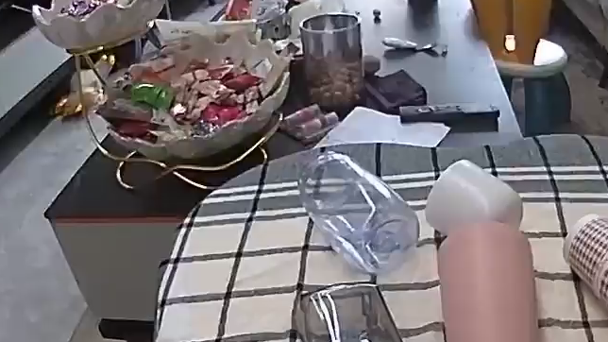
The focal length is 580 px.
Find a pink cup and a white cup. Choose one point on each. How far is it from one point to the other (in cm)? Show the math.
Pink cup: at (486, 308), depth: about 36.9 cm
White cup: at (475, 195), depth: about 47.0 cm
Offset in the image plane: about 8.0 cm
Depth offset = 47.0 - 36.9 = 10.1 cm
Straight-line distance = sqrt(offset in the image plane^2 + depth offset^2) = sqrt(8.0^2 + 10.1^2) = 12.9 cm
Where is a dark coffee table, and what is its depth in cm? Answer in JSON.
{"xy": [461, 46], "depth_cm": 115.4}
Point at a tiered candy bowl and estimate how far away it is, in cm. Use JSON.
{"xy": [192, 103], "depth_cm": 80.0}
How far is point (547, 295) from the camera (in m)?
0.446
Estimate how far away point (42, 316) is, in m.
1.207
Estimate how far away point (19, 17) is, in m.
2.049
